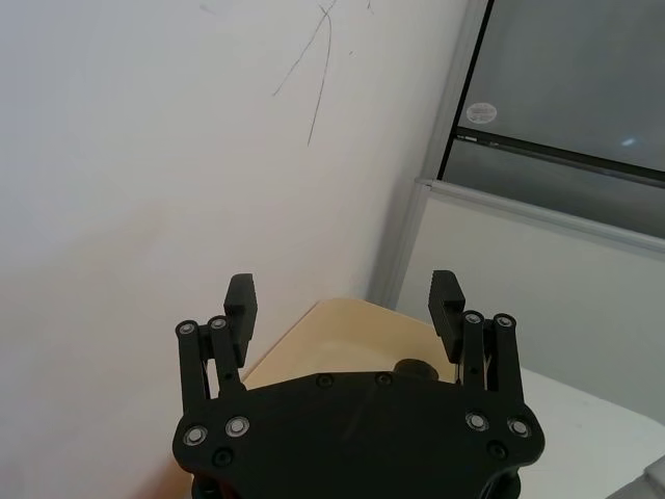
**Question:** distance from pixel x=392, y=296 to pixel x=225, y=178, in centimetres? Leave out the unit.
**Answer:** 77.0

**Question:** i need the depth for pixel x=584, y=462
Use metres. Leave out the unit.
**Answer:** 0.656

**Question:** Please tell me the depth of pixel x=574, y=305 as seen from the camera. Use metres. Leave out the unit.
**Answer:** 0.866

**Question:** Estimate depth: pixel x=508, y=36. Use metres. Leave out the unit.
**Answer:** 1.136

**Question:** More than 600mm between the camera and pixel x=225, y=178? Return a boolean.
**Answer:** False

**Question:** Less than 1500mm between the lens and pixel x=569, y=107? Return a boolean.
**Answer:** True

